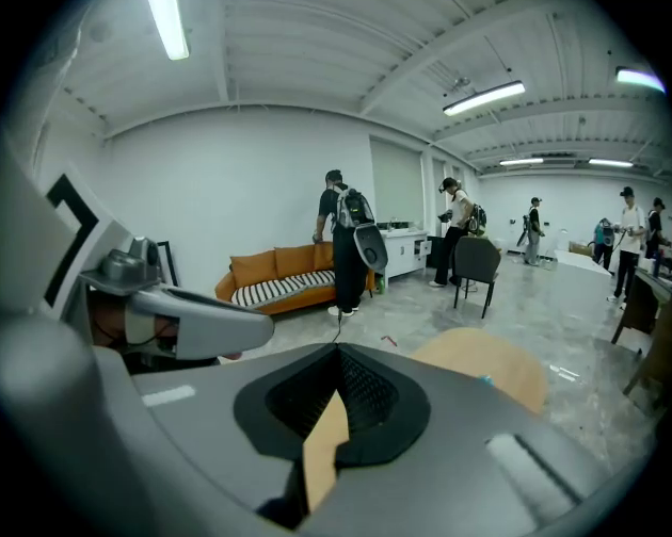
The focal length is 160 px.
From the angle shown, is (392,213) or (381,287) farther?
(392,213)

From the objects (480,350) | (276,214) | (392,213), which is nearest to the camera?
(480,350)

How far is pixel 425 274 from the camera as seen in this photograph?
2.665 meters

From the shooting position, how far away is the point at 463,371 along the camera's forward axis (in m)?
0.413

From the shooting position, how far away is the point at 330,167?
2042 mm

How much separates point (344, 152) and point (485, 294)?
2.806 metres

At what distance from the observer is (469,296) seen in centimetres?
169.2

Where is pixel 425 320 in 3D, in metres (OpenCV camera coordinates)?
(0.869, 0.510, 1.421)

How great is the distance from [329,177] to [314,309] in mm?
1485

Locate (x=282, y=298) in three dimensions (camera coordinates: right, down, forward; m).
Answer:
(-0.514, 0.291, 1.485)

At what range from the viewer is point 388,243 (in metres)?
2.117

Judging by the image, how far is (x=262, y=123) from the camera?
1539 millimetres

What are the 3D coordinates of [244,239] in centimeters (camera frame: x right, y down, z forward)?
(-112.3, -35.8, 181.7)

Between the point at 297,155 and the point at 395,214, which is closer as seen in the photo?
the point at 297,155

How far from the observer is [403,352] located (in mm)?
1080

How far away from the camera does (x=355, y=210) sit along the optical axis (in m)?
1.425

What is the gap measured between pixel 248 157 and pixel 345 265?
177.6cm

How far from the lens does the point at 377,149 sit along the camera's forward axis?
237.9cm

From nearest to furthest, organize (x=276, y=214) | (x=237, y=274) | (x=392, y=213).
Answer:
(x=237, y=274), (x=276, y=214), (x=392, y=213)

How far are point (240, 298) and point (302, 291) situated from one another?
0.595 meters

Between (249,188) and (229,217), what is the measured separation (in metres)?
0.429

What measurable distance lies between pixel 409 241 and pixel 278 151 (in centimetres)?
220.0

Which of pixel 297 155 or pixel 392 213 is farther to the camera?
pixel 392 213
